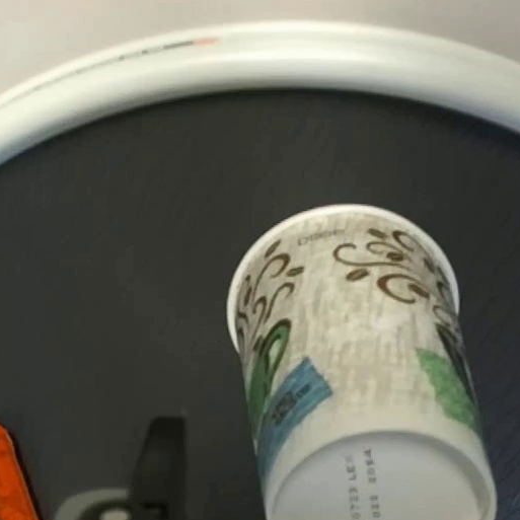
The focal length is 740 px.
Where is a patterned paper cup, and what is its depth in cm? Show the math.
Pixel: (341, 302)
Endpoints: (251, 420), (470, 377)
Size in the image = sqrt((470 - 251)**2 + (420 - 377)**2) = 223 px
True size ~ 6.5 cm
Distance = focal length * true size / size in the image = 740 * 6.5 / 223 = 21.6 cm
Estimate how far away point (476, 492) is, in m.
0.194
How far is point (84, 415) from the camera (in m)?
0.319
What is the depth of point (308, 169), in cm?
26.3
